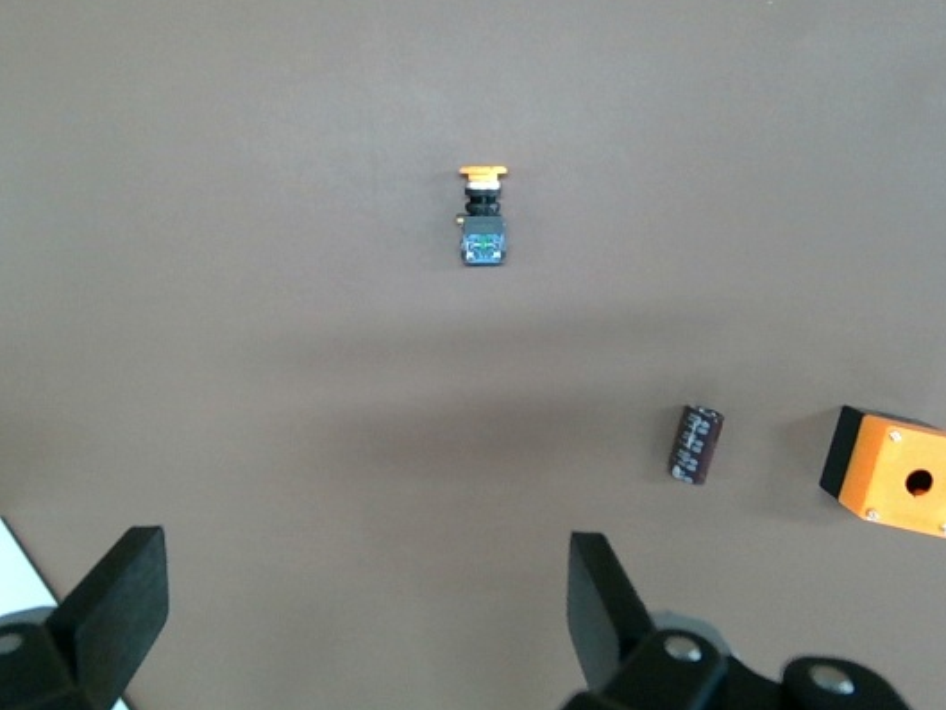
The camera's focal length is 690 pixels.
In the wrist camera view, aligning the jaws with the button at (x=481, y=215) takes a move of 0.07 metres right and 0.08 metres up.
